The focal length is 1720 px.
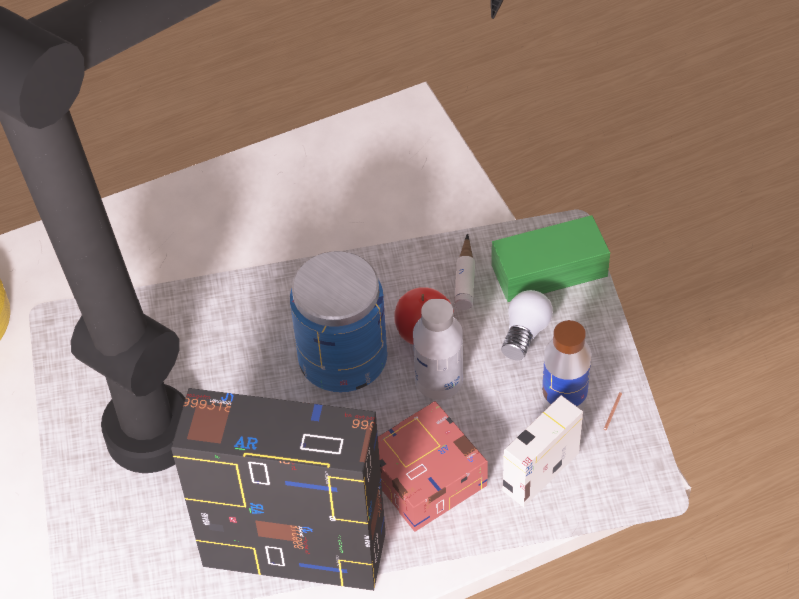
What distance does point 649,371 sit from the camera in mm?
2445

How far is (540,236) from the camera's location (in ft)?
5.797

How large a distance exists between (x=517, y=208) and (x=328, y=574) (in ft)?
3.800

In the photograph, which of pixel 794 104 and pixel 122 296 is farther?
pixel 794 104

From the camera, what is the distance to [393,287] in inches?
70.32

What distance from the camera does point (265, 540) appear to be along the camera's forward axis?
153.5 centimetres

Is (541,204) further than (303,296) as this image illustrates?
Yes

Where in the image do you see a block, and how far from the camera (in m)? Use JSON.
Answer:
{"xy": [550, 258], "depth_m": 1.750}

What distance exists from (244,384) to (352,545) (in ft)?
0.881

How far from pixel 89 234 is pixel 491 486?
1.591ft

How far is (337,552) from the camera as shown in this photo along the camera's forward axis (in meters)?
1.530

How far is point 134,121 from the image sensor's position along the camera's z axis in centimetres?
276.3

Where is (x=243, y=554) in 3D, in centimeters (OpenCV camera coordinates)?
(-14.2, 23.2, 156.5)

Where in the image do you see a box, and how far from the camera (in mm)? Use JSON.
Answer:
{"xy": [542, 451], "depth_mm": 1576}

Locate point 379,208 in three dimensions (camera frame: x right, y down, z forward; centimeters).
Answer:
(-2.2, -9.8, 185.0)

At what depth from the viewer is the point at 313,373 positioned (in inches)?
66.64

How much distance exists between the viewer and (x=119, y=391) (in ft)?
5.183

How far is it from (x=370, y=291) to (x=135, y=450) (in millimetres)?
270
